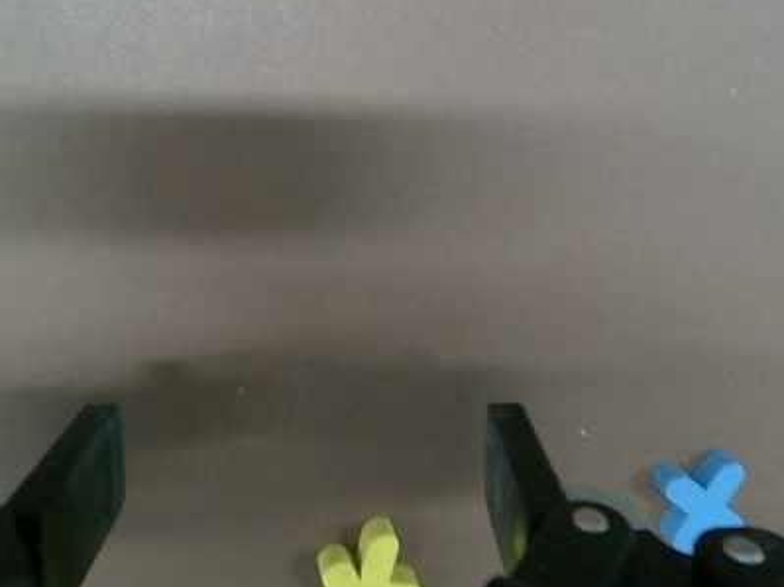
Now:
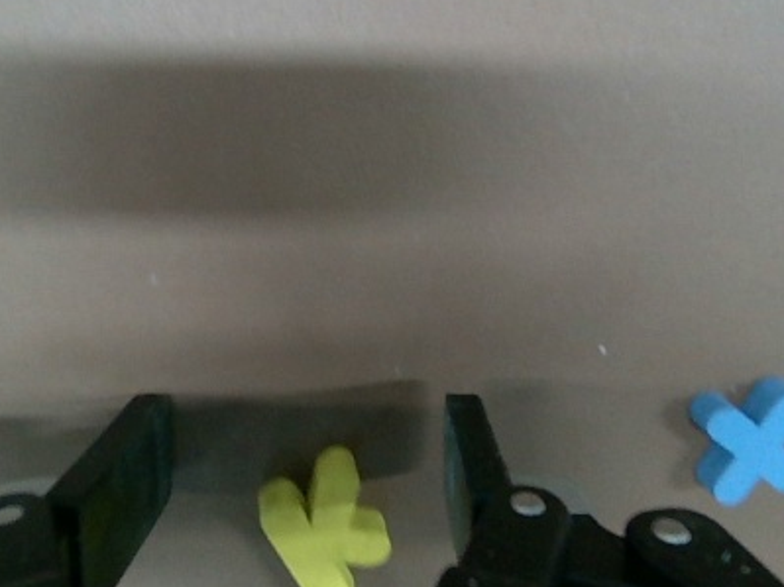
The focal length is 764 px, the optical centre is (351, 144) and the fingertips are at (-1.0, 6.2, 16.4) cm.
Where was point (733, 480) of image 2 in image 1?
[688, 532]
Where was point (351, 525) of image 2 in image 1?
[391, 580]
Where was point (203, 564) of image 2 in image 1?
out of view
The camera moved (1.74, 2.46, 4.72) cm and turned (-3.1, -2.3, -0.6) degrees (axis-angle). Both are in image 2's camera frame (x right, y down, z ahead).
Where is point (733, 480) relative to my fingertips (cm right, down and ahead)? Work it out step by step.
Same point in image 1: (688, 532)
Lens distortion: small
Without the rotation = (688, 532) rotated by (3.1, 2.3, 0.6) degrees = (712, 491)
Disparity in x = 712 - 733 = -21 px
Pixels from centre = 712 - 351 = 361 px
Depth = (focal length * move right - pixels from centre * move ahead) / disparity = (764 * 1.74 - 361 * 4.72) / (-21) = (1329.36 - 1703.92) / (-21) = -374.56 / (-21) = 17.8 cm
Right of the camera = (x - centre x) * depth / focal length = (733 - 351) * 17.8 / 764 = 8.9 cm
Down from the camera = (y - centre y) * depth / focal length = (480 - 144) * 17.8 / 764 = 7.8 cm
From the fingertips = (right, down, depth) - fingertips = (8.9, 7.8, 17.8) - (-1.0, 6.2, 16.4) = (9.9, 1.6, 1.4) cm
Between the fingers? no
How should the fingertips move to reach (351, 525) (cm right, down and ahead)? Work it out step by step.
Same point in image 1: (391, 580)
Lens distortion: small
Without the rotation = (391, 580) rotated by (3.1, 2.3, 0.6) degrees = (416, 528)
Disparity in x = 416 - 351 = 65 px
Pixels from centre = 416 - 351 = 65 px
Depth = (focal length * move right - pixels from centre * move ahead) / disparity = (764 * 1.74 - 65 * 4.72) / 65 = (1329.36 - 306.8) / 65 = 1022.56 / 65 = 15.7 cm
Right of the camera = (x - centre x) * depth / focal length = (351 - 351) * 15.7 / 764 = 0.0 cm
Down from the camera = (y - centre y) * depth / focal length = (525 - 144) * 15.7 / 764 = 7.8 cm
From the fingertips = (right, down, depth) - fingertips = (0.0, 7.8, 15.7) - (-1.0, 6.2, 16.4) = (1.0, 1.6, -0.7) cm
Between the fingers? maybe
